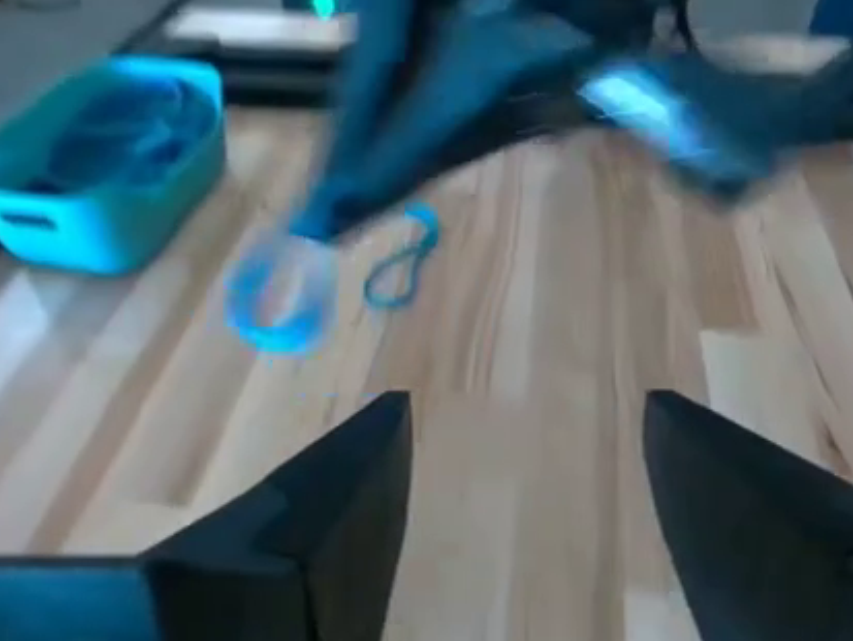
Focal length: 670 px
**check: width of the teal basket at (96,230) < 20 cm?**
yes

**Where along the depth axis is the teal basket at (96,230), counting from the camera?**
34.7 cm

